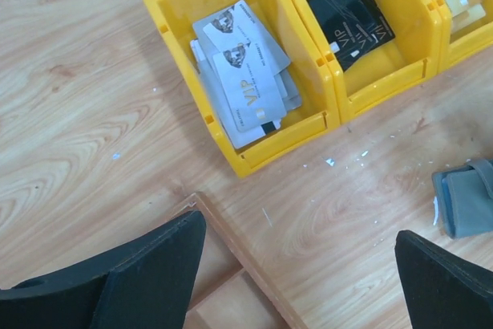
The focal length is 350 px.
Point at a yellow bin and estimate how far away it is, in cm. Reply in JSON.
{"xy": [177, 8], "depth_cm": 32.5}
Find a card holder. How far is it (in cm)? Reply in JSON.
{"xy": [486, 190], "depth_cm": 38.5}
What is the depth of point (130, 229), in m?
0.368
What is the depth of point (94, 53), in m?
0.368
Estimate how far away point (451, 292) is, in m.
0.094
